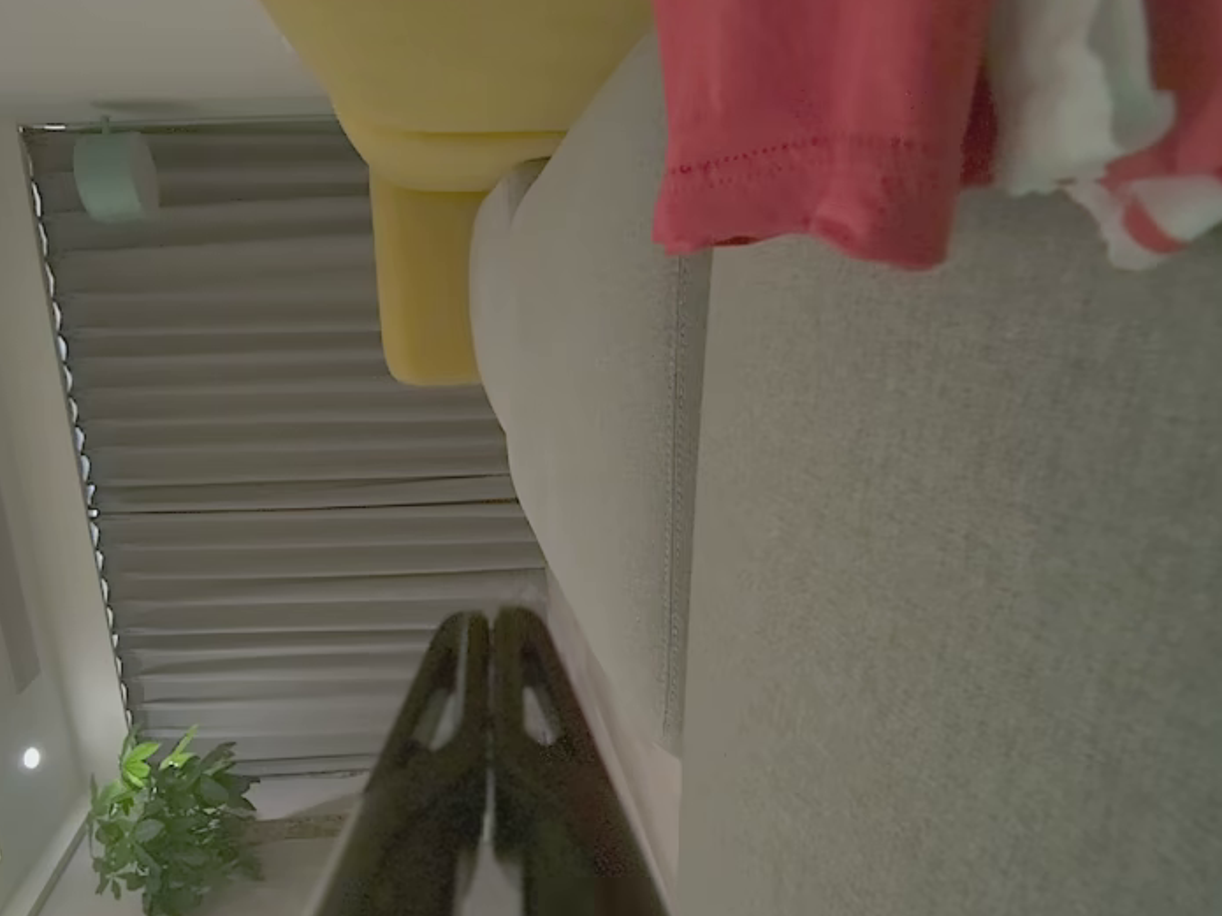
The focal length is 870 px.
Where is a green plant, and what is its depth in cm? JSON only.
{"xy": [173, 811], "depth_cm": 341.7}
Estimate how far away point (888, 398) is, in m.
0.204
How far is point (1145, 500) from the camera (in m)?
0.133
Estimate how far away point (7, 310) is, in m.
3.525
